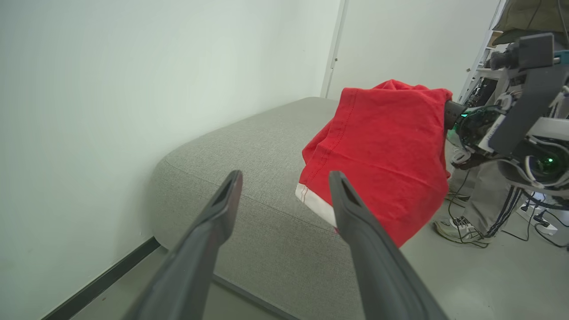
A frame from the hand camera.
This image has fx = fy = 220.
Prompt: Which sits closer to the camera, the clothing at 387,156 or pixel 58,226, in this frame? Answer in a sentence.
Response: The closer one is the clothing at 387,156.

Prompt: Pixel 306,111 is how far from the camera? Tell me briefly.
Response: Depth: 0.840 m.

Prompt: Find the depth of the seat at 248,178. Tell me briefly.
Response: About 0.437 m from the camera.

Prompt: Is pixel 277,193 or is pixel 167,133 the farther one from the camera? Tell me briefly.
Response: Farther: pixel 167,133

Prompt: What's the z-distance of pixel 282,101 from the camera? Tell me briefly.
Response: Looks like 1.091 m.

